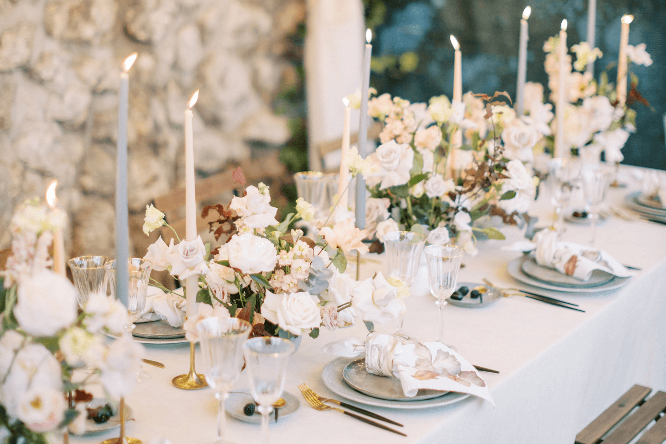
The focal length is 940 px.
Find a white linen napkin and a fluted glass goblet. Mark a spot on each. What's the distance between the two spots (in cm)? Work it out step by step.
White linen napkin: at (415, 363), depth ≈ 167.1 cm
Fluted glass goblet: at (403, 260), depth ≈ 182.4 cm
Offset in the image plane ≈ 17.8 cm
Depth offset = 182.4 − 167.1 = 15.3 cm
Total distance = √(offset in the image plane² + depth offset²) = √(17.8² + 15.3²) = 23.5 cm
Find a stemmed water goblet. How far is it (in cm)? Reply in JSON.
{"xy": [134, 295], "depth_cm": 163.9}
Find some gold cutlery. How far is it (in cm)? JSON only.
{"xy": [345, 412], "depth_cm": 159.1}
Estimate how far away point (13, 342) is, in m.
1.27
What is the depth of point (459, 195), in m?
2.31
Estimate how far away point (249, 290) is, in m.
1.73
